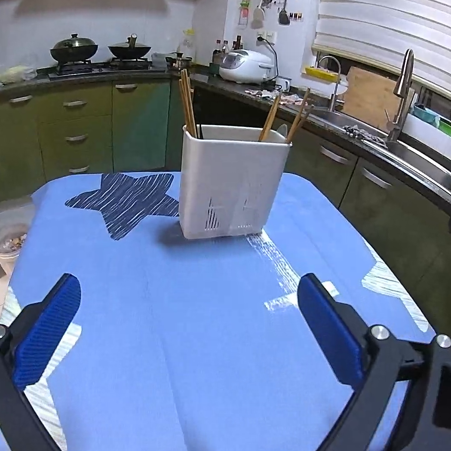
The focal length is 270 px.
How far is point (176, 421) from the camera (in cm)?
17.9
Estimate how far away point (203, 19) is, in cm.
183.0
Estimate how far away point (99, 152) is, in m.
1.651
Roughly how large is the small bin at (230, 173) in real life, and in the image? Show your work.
True size ~ 16.3 cm
Opposite edges: (231, 235), (237, 127)
Size in the image = sqrt((237 - 231)**2 + (235 - 127)**2) = 108 px
